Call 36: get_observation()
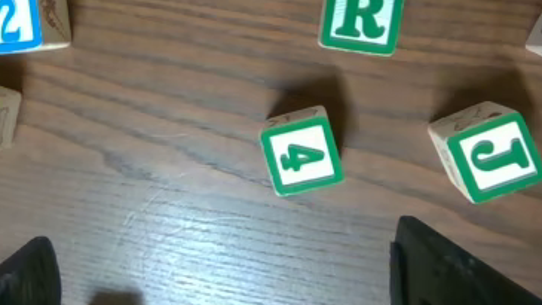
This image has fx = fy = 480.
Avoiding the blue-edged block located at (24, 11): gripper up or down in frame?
down
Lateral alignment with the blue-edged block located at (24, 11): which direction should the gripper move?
left
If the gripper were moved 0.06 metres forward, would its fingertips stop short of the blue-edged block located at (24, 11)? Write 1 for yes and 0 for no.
1
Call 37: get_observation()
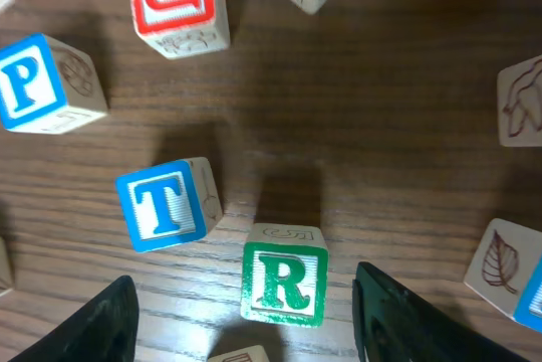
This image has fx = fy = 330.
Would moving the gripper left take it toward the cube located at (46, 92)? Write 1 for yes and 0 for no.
1
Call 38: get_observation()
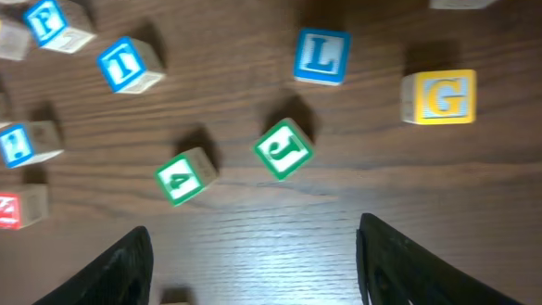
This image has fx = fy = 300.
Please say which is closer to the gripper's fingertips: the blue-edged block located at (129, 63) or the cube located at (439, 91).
the cube
